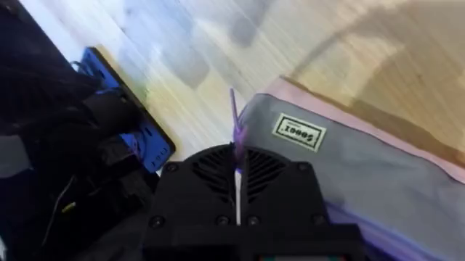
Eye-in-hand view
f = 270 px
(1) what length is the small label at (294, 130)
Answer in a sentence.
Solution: At its longest, the small label at (294, 130) measures roughly 0.040 m.
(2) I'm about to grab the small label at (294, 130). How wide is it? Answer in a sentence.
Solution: To fit around the small label at (294, 130), the fingers should spread 0.020 m.
